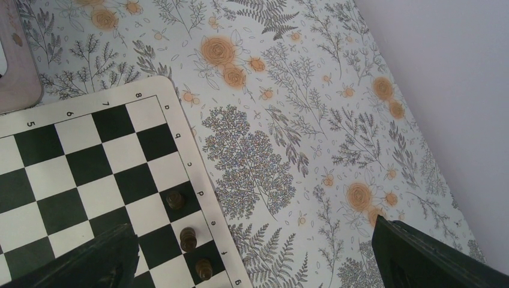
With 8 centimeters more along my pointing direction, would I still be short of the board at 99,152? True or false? true
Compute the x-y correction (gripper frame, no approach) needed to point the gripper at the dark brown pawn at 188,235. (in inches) 2.8 inches to the left and 4.5 inches down
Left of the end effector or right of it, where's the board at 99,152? left
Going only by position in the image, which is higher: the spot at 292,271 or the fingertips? the fingertips
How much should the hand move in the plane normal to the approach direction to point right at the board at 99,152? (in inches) 7.1 inches to the left and 2.2 inches down
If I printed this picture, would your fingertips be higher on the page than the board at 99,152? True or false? false
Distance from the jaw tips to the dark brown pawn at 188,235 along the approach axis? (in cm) around 11.6 centimeters
